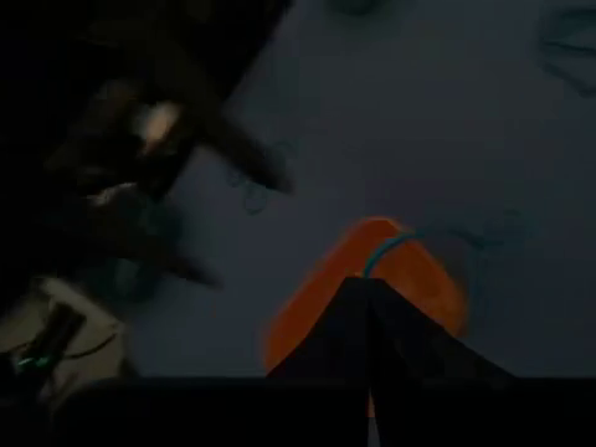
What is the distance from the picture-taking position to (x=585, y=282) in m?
0.248

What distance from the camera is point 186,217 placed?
1.884ft

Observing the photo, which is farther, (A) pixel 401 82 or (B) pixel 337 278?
(A) pixel 401 82

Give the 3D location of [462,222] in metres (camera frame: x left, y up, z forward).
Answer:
(-0.133, 0.001, 0.315)

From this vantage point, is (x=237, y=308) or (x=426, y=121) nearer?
(x=426, y=121)

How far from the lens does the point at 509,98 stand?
31.8 centimetres

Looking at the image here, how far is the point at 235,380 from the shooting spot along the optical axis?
0.115 ft

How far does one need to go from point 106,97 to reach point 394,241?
223 mm

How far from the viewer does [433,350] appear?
6.4 centimetres

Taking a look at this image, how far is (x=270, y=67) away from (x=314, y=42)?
79 millimetres

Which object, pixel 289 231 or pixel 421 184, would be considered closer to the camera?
pixel 421 184

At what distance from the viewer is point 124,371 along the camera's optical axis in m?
0.566

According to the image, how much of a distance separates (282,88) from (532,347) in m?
0.406

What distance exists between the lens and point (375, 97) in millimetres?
413

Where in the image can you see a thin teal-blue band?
[381, 251]

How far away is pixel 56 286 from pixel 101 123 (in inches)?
20.32

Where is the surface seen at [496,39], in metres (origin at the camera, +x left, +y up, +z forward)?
(-0.175, 0.164, 0.342)

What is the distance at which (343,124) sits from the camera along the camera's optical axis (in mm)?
432
